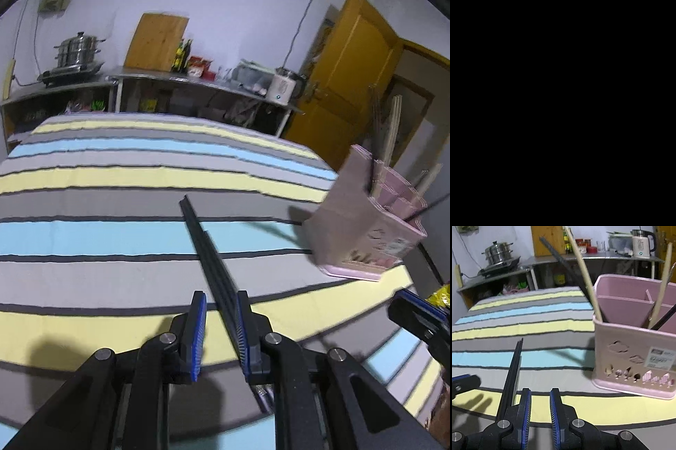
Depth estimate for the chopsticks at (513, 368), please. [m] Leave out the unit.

0.277

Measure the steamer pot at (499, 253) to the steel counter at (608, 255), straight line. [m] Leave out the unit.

0.929

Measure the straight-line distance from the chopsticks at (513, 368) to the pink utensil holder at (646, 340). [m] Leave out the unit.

0.228

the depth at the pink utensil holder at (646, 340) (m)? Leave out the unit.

0.157

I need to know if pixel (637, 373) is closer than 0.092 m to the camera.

no

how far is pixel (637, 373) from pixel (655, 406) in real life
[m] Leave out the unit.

0.062

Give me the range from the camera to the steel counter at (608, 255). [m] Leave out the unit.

1.126

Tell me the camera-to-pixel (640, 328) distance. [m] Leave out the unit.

0.154

